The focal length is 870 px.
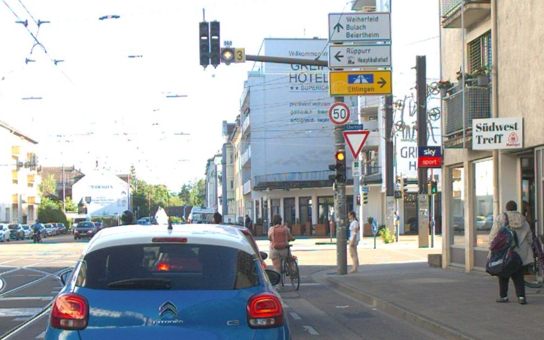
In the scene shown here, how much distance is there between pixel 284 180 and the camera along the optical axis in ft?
243

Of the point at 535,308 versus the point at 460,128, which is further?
the point at 460,128

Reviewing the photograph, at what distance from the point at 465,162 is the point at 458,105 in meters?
1.79

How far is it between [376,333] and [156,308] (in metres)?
7.02

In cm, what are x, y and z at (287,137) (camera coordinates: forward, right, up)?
(7444, 129, 267)

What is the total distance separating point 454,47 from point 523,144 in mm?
5418

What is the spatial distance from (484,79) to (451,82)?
5.90 ft

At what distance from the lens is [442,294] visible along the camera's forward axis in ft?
51.6

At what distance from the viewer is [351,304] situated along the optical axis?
15.9 metres

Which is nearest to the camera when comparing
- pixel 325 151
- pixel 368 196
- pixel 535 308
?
pixel 535 308

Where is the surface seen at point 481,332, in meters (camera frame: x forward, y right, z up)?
(10.65, 2.58, -1.91)

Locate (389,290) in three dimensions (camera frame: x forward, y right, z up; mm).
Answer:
(16966, 2305, -2253)

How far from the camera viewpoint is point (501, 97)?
62.5ft

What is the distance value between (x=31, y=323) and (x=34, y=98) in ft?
189

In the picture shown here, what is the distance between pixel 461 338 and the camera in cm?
1085

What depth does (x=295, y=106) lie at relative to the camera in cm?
7466

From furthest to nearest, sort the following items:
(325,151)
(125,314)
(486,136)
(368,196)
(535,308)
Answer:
(325,151), (368,196), (486,136), (535,308), (125,314)

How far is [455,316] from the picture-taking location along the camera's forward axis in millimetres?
12511

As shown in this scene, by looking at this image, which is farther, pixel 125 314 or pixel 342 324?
pixel 342 324

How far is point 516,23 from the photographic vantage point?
18.2 meters

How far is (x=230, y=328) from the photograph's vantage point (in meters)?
5.55

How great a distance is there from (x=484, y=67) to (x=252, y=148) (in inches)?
2182
